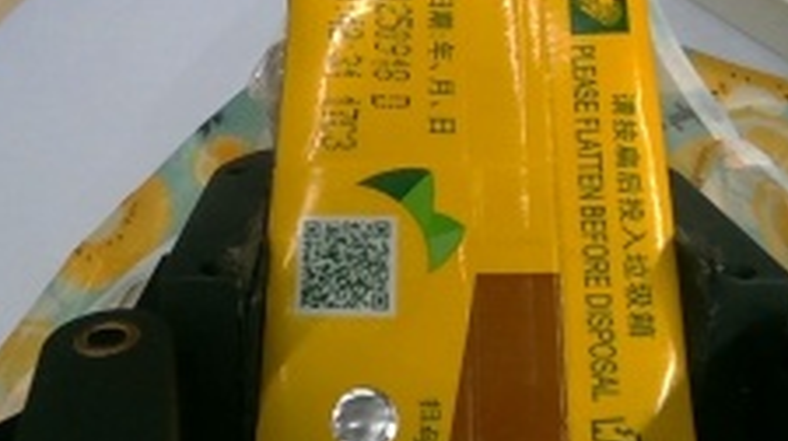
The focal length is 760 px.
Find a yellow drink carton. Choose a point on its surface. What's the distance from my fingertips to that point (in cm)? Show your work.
Where the fingertips would meet: at (444, 204), depth: about 11.2 cm
Yellow drink carton: at (478, 264), depth: about 8.0 cm
Forward = object depth - fingertip depth = 8.0 - 11.2 = -3.2 cm
Right of the fingertips: about 0.1 cm
Down from the fingertips: about 0.4 cm
Straight-line distance = sqrt(forward^2 + right^2 + down^2) = sqrt((-3.2)^2 + 0.1^2 + 0.4^2) = 3.2 cm
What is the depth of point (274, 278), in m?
0.080
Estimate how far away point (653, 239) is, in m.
0.080
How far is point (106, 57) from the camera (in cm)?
32.0
